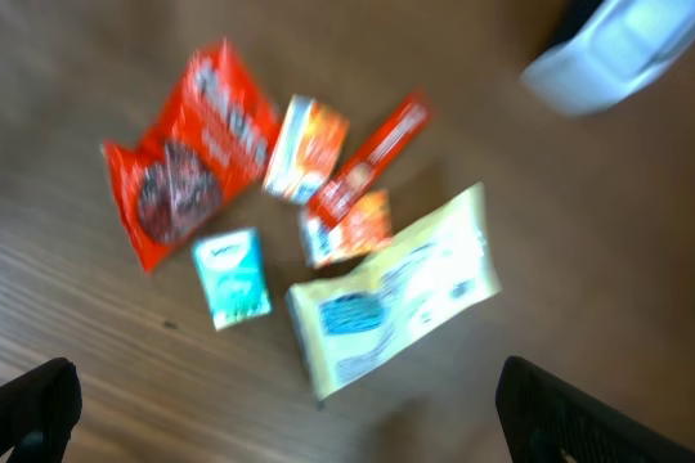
If the hand keeps moving straight where it points, how far until the fingertips are level with the red packet at pixel (332, 201)? About 26.1 cm.
How much more must the gripper move forward for its fingers to be level with the red bag at pixel (198, 160)? About 22.5 cm.
sideways offset the red bag at pixel (198, 160) vs gripper 6.5 cm to the left.
Give the straight-line distance between the teal tissue pack and the tool tip. About 25.3 cm.
Sideways distance, fingertips to the red packet at pixel (332, 201)? 3.7 cm to the right.
